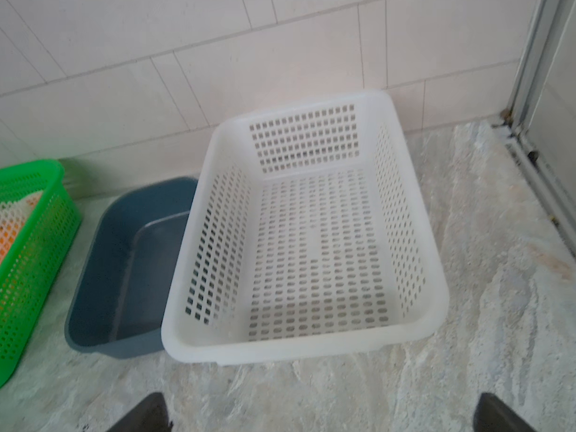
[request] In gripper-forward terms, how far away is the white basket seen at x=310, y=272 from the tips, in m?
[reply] Estimated 0.289 meters.
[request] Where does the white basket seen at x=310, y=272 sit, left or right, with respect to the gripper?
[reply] From what I can see, left.
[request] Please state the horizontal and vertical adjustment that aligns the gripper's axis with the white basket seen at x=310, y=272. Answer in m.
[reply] Move the gripper 0.012 meters left and 0.155 meters down.
